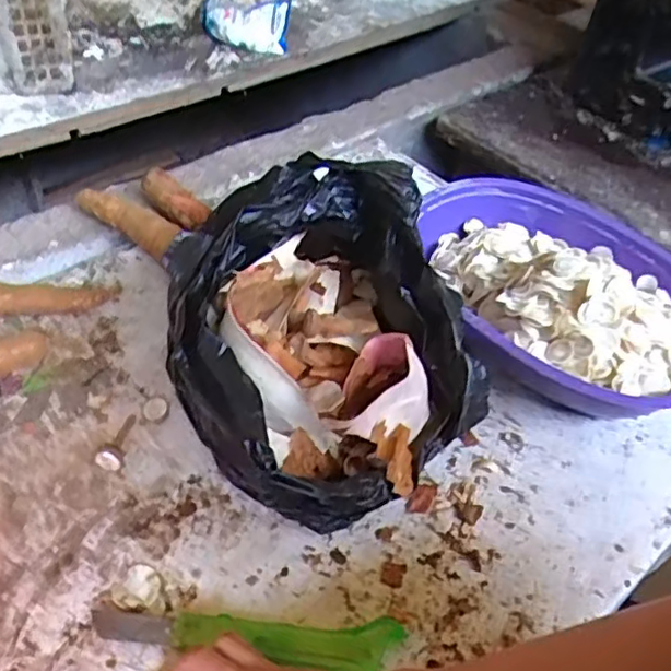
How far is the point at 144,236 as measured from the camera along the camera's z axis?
676 millimetres

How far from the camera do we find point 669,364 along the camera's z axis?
545mm

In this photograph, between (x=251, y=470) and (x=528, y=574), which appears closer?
(x=251, y=470)

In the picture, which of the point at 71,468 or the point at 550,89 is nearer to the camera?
the point at 71,468

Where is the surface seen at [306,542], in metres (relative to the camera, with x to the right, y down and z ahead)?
(-0.021, 0.148, 0.484)

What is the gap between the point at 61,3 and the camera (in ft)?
2.456

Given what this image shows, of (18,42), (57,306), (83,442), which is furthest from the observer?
(18,42)

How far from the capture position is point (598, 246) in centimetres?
65.9

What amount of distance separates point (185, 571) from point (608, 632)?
0.898ft

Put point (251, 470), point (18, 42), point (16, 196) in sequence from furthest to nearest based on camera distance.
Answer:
point (16, 196), point (18, 42), point (251, 470)

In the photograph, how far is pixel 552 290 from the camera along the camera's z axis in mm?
557

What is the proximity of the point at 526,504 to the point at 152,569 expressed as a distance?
27.8 centimetres

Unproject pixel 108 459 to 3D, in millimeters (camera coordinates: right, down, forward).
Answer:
(-172, 94, 512)

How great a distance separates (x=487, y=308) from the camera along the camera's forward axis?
60.0cm

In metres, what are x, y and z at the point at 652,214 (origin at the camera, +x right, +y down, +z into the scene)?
(0.355, -0.135, 0.765)

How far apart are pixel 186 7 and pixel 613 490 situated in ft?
2.992

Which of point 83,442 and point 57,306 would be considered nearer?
point 83,442

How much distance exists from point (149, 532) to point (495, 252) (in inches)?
15.58

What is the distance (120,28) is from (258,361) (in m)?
0.726

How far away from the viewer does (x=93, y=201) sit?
0.692 m

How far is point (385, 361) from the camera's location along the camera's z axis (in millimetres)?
532

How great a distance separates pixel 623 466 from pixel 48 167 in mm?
1374

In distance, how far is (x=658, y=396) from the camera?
517mm
